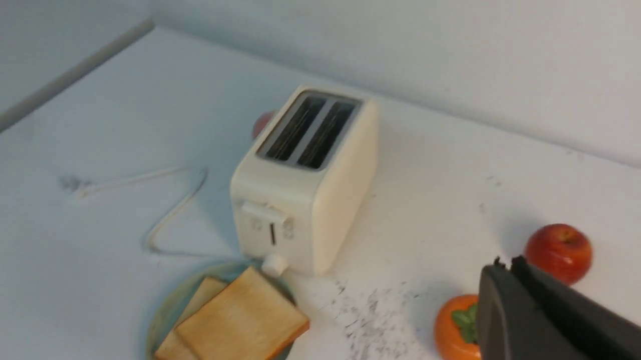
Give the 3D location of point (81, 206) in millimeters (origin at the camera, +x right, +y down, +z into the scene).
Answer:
(-409, 30, 752)

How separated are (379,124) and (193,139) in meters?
0.35

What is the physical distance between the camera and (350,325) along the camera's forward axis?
1.895 ft

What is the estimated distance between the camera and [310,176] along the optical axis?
52.2cm

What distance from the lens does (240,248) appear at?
0.61 m

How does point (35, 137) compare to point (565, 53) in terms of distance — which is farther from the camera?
point (35, 137)

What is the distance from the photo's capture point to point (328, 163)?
1.751ft

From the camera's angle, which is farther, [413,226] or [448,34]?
[448,34]

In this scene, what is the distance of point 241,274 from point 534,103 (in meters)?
0.56

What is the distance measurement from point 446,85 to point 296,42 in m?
0.33

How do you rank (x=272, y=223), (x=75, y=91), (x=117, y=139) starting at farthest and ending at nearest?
(x=75, y=91)
(x=117, y=139)
(x=272, y=223)

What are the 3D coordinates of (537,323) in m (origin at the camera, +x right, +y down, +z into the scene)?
(0.039, 0.025, 0.085)

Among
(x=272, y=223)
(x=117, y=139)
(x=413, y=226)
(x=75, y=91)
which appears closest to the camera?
(x=272, y=223)

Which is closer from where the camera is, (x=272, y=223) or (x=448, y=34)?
(x=272, y=223)

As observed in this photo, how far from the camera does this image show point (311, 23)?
900mm

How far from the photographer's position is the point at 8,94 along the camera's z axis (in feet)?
3.24

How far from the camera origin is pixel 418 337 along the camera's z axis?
1.839 ft

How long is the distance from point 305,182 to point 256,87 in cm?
49.8

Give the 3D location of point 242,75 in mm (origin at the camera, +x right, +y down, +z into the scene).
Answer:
(-189, -246, 985)

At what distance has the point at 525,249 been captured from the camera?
1.958 ft

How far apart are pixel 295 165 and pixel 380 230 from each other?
0.20 m

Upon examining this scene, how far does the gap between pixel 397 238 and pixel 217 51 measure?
0.66 metres

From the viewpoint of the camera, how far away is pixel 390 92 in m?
0.92
